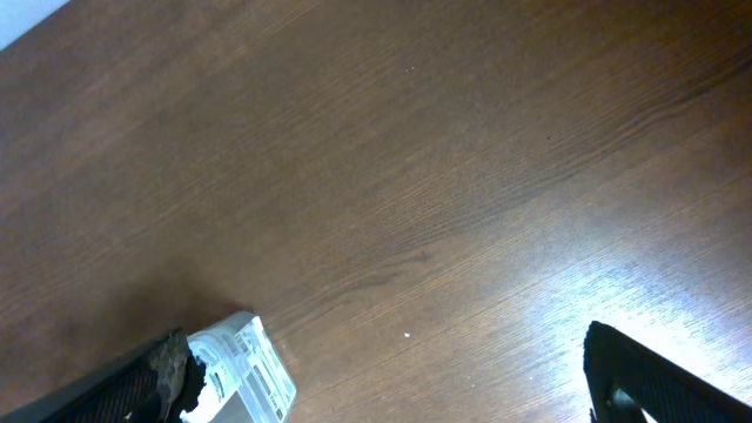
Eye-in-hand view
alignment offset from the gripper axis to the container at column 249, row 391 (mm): left 104 and down 200
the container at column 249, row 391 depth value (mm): 318
